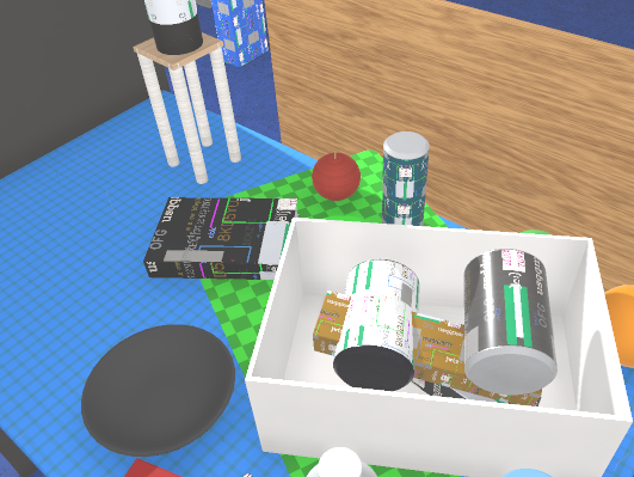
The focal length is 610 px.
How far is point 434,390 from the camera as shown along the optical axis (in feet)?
1.97

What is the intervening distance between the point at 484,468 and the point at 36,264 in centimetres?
58.8

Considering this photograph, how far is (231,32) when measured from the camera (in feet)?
7.58

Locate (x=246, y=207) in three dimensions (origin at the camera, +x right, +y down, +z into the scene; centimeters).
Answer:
(-9.2, -4.0, 80.0)

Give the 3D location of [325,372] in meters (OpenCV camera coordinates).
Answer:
(0.009, 0.140, 0.640)

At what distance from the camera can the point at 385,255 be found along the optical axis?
2.140 feet

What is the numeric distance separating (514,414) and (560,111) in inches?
23.77

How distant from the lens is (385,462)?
559 mm

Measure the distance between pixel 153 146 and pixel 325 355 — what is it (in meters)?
0.49

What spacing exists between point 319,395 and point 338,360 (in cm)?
5.5

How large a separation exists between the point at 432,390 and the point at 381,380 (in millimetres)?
73

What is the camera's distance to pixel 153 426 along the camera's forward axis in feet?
1.99

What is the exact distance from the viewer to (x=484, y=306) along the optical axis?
1.684 ft

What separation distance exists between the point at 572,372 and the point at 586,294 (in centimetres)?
8.7

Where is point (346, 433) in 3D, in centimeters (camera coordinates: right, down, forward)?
(2.6, 17.0, 53.4)

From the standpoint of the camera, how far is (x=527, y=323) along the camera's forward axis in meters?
0.49

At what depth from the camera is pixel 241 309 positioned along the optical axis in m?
0.71

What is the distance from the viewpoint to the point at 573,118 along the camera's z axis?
91.9 centimetres
